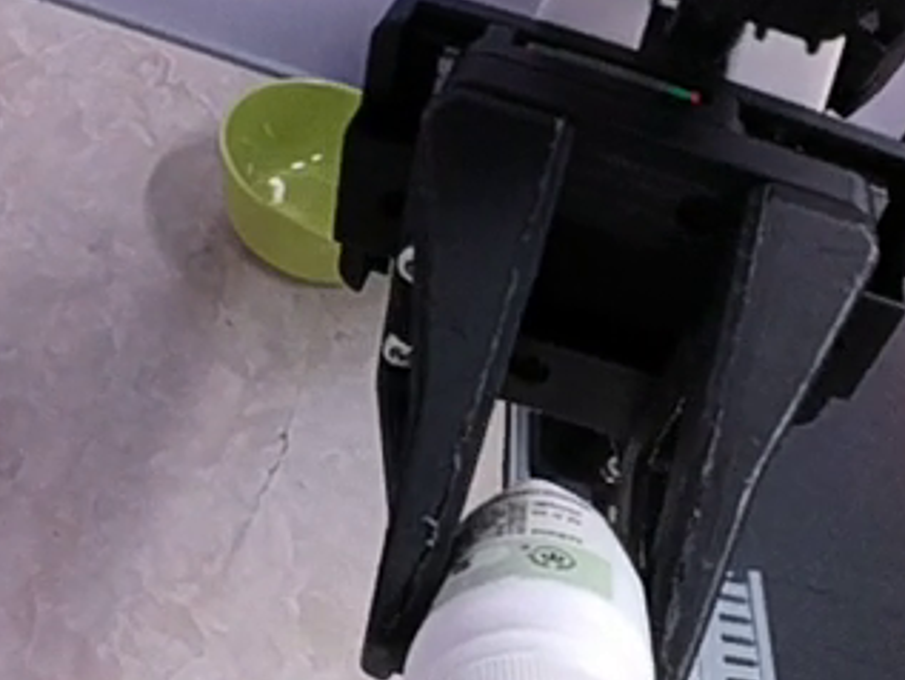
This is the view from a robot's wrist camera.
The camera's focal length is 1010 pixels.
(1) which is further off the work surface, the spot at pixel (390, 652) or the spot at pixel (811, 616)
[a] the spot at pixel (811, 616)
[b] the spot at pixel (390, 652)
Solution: b
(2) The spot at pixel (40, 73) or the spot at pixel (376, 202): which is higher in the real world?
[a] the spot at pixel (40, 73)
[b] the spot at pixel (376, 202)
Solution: b
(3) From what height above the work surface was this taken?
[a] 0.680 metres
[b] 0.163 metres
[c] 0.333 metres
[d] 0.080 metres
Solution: c
